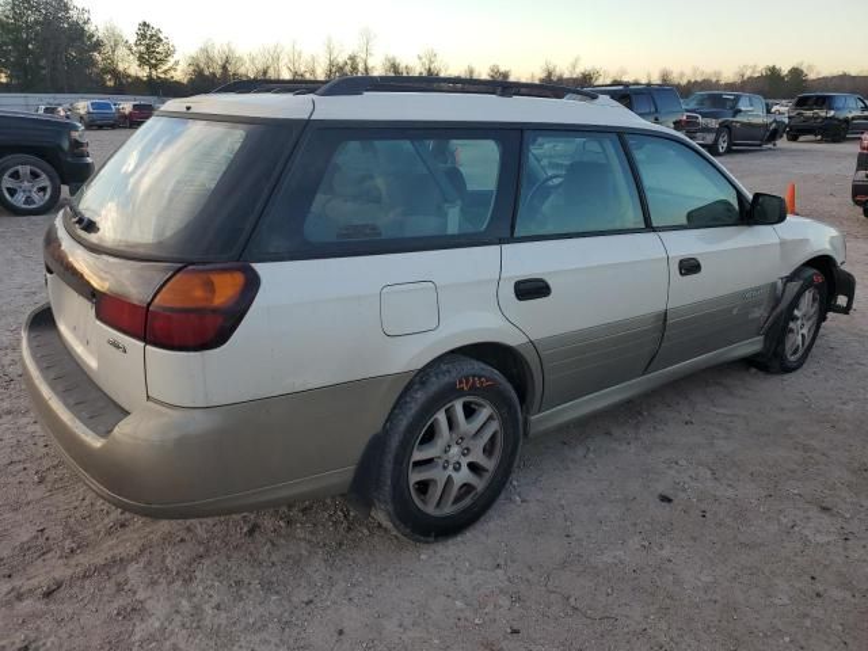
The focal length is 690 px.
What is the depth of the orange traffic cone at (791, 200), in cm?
812.5
